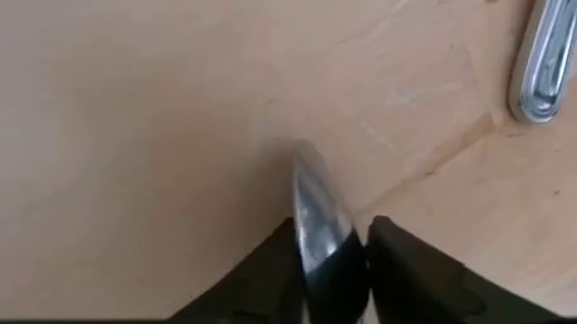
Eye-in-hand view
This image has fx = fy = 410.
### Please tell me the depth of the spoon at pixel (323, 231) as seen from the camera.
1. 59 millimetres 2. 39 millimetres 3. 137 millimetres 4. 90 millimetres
4. 90 millimetres

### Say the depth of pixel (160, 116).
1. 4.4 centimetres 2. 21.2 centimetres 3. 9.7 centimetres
3. 9.7 centimetres

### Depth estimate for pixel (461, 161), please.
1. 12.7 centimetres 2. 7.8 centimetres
1. 12.7 centimetres

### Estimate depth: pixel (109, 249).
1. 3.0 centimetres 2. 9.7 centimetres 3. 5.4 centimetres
2. 9.7 centimetres

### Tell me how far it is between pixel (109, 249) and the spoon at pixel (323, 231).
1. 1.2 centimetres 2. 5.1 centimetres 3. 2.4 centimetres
2. 5.1 centimetres

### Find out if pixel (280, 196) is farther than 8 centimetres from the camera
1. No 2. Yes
2. Yes

